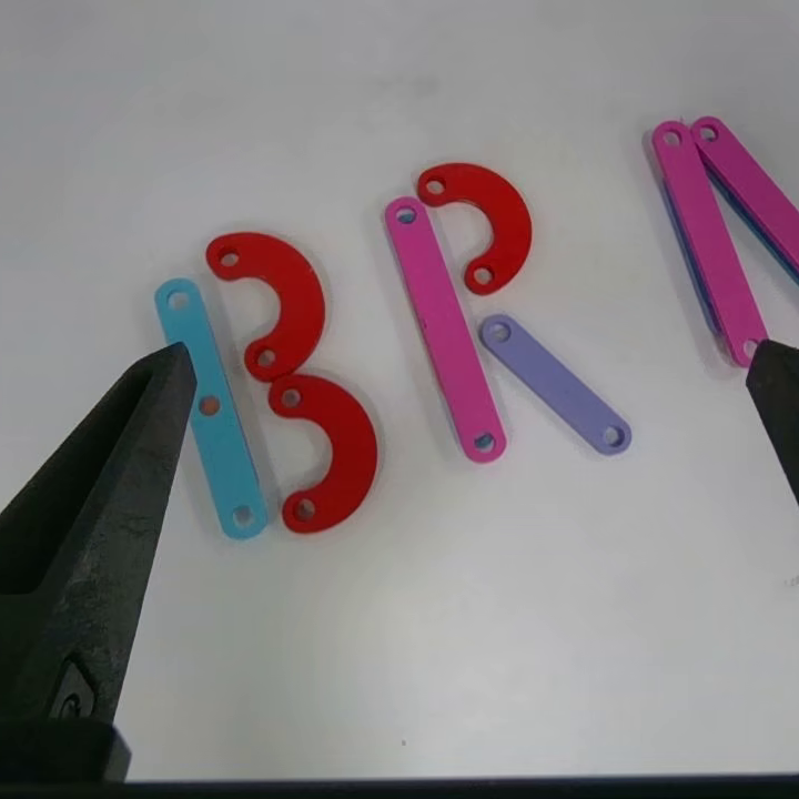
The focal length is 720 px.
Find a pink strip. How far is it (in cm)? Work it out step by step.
Pixel: (451, 345)
Opposite edges: (400, 198), (490, 461)
Span in the image = √((490 - 400)² + (461 - 198)²) = 278 px
True span ≈ 13.2 cm
Distance = focal length · true span / span in the image = 720 · 13.2 / 278 = 34.2 cm
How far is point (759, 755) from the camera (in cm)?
31.4
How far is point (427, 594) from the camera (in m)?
0.32
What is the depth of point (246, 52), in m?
0.36
